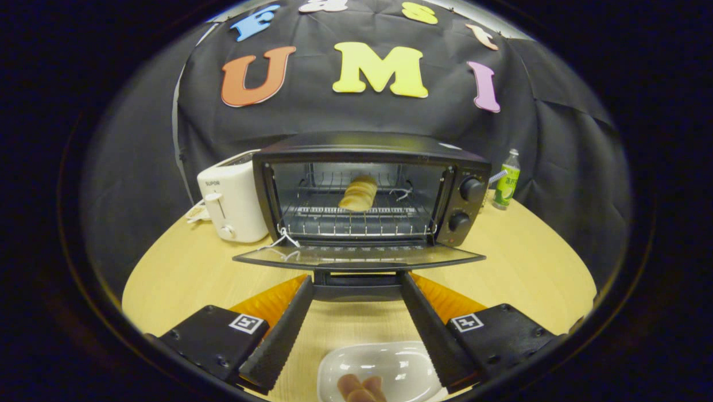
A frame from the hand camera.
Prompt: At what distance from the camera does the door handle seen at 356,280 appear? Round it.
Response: 14 cm

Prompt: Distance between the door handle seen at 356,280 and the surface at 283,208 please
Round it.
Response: 17 cm

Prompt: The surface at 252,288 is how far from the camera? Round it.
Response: 20 cm

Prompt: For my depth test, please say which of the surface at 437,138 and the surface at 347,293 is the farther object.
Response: the surface at 437,138

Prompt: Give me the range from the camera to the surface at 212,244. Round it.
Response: 28 cm

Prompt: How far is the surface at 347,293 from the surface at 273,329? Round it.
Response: 8 cm

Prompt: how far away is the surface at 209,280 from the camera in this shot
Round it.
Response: 20 cm

